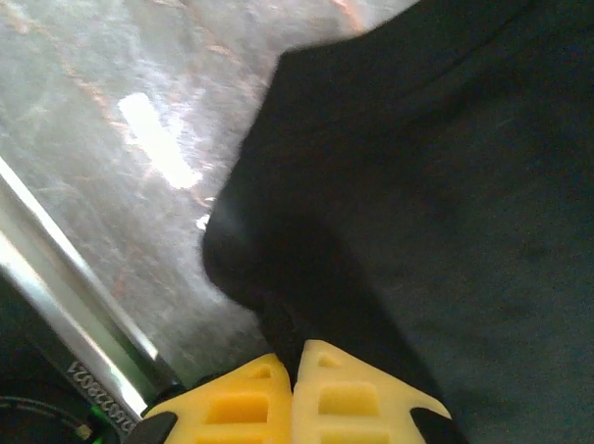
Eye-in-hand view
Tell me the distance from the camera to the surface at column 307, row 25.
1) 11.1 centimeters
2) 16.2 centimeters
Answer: 1)
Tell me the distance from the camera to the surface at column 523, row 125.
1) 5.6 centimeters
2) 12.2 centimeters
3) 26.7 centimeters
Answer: 2)
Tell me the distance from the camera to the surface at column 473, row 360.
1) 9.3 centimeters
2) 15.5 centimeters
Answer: 2)
